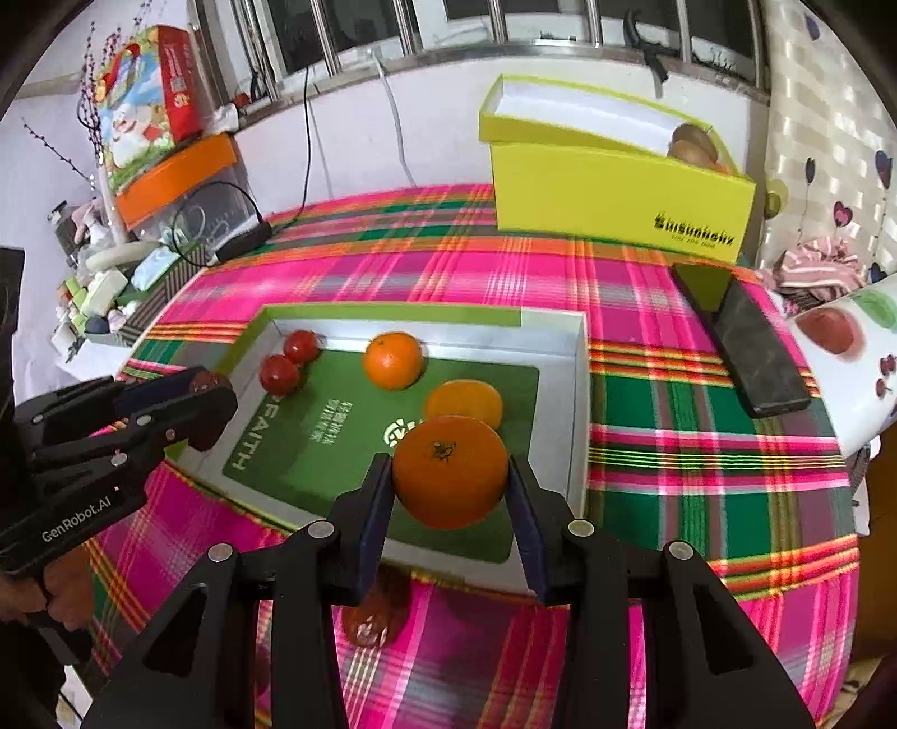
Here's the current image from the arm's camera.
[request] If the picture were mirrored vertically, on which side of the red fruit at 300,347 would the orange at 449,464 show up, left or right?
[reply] Right
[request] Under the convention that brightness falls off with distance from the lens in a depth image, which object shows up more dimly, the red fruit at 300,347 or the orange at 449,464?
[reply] The red fruit
